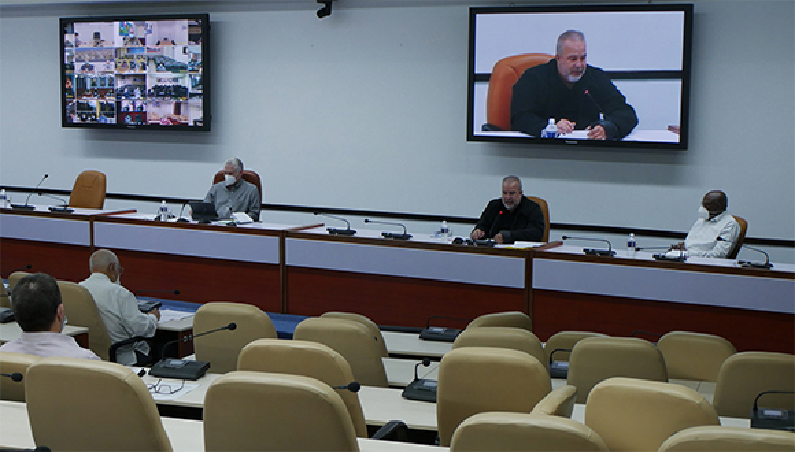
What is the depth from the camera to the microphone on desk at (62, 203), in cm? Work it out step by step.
Edge pixels: (37, 193), (74, 211)
Real size across the line of sight ≈ 38.6 cm
Size in the image = √((74 − 37)² + (211 − 193)²) = 41 px
Focal length ≈ 780 px
Depth = focal length × real size ÷ size in the image = 780 × 38.6 ÷ 41 = 734.3 cm
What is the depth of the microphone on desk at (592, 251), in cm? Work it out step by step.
Edge pixels: (562, 239), (611, 244)
Real size across the line of sight ≈ 35.2 cm
Size in the image = √((611 − 562)² + (244 − 239)²) = 49 px
Depth = focal length × real size ÷ size in the image = 780 × 35.2 ÷ 49 = 560.3 cm
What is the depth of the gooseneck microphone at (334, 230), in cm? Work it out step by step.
Edge pixels: (314, 212), (356, 232)
Real size across the line of sight ≈ 37.7 cm
Size in the image = √((356 − 314)² + (232 − 212)²) = 47 px
Depth = focal length × real size ÷ size in the image = 780 × 37.7 ÷ 47 = 625.7 cm
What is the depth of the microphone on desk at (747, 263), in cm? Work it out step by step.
Edge pixels: (732, 249), (772, 267)
Real size across the line of sight ≈ 29.2 cm
Size in the image = √((772 − 732)² + (267 − 249)²) = 44 px
Depth = focal length × real size ÷ size in the image = 780 × 29.2 ÷ 44 = 517.6 cm
